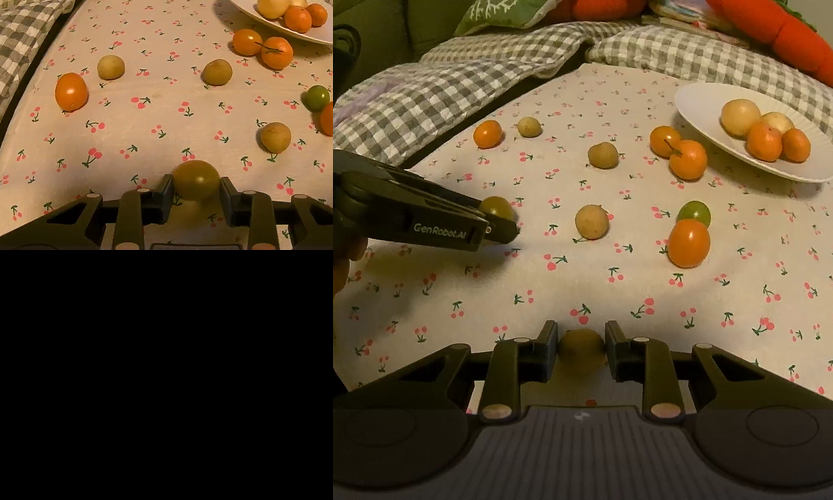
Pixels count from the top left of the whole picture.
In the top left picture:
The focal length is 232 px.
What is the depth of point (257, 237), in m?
0.07
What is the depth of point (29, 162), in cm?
15.9
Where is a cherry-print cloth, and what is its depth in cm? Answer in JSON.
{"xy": [153, 114], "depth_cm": 20.0}
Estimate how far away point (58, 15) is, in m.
0.24
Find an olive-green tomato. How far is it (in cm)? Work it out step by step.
Position in the image: (196, 179)
Edges: (192, 160), (201, 201)
Span in pixels = sqrt((201 - 192)**2 + (201 - 160)**2) = 42 px
Actual span ~ 2.6 cm
Distance = focal length * actual span / span in pixels = 232 * 2.6 / 42 = 14.4 cm
